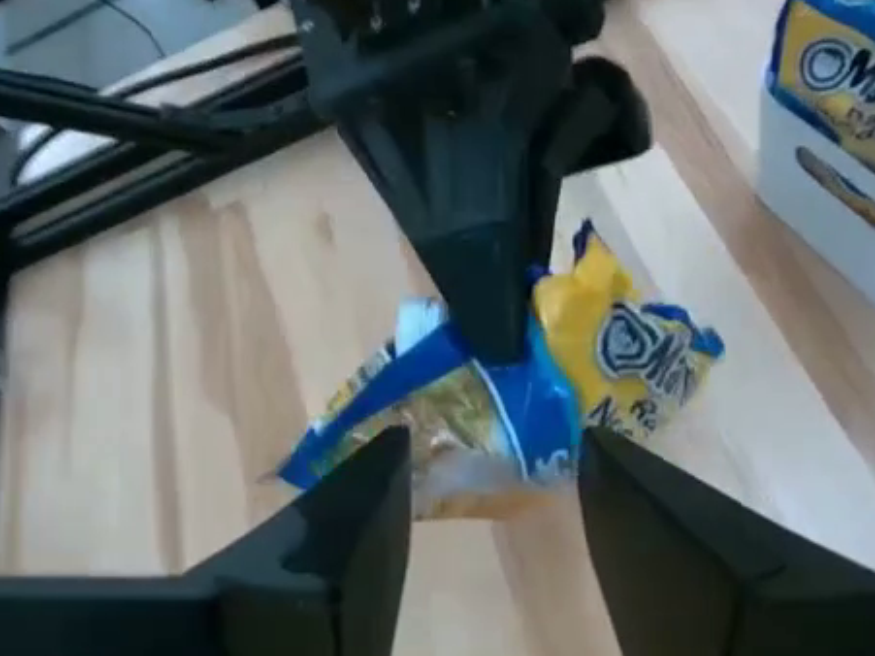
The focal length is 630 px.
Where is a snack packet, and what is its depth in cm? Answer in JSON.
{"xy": [493, 418], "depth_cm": 15.2}
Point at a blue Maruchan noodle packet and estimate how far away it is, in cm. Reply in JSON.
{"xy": [854, 78], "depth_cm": 24.3}
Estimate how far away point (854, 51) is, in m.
0.24
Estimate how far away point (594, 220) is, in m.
0.38
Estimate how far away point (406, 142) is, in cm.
16.0
